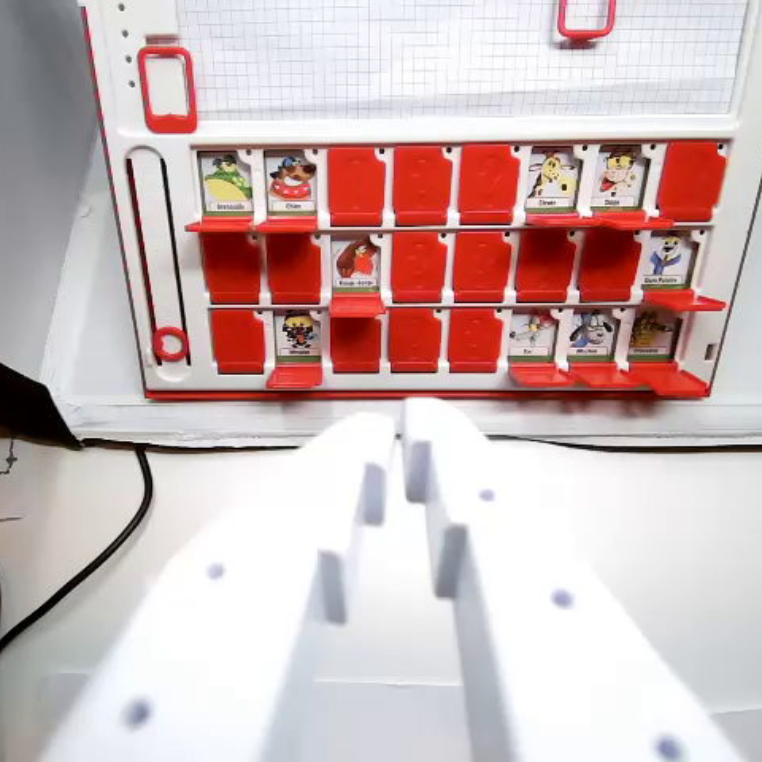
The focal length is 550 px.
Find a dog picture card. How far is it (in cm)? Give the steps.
Location: (619, 175)
Edges: (596, 174), (643, 181)
Apparent size = √((643 − 596)² + (181 − 174)²) = 48 px
Actual size ≈ 2.3 cm
Distance from the camera = focal length × actual size ÷ apparent size = 550 × 2.3 ÷ 48 = 26.4 cm
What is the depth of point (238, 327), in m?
0.293
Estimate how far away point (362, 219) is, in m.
0.270
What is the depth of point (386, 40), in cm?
24.2
